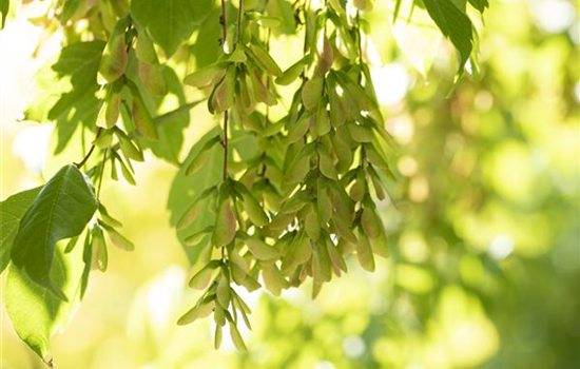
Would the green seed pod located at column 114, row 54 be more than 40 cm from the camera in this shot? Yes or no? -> yes
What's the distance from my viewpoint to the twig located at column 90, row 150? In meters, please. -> Close to 0.910 m.
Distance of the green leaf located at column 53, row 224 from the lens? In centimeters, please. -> 75.5 cm from the camera.
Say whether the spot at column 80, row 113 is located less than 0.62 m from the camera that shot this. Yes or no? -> no
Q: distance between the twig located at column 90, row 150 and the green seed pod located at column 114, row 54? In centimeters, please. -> roughly 9.0 cm
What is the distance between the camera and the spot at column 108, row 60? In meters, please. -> Around 0.838 m.
